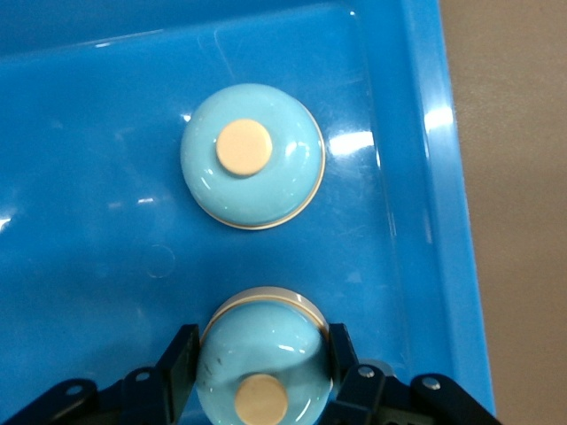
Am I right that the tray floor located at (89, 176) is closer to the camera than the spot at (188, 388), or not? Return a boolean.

False

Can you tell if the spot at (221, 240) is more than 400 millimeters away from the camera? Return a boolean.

False

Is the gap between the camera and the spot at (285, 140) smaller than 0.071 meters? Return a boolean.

False

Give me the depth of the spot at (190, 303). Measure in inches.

I'd estimate 6.7 inches.

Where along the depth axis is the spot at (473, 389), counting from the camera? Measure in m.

The depth is 0.138 meters.

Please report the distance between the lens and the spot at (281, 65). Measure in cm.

I'd estimate 16.3 centimeters.

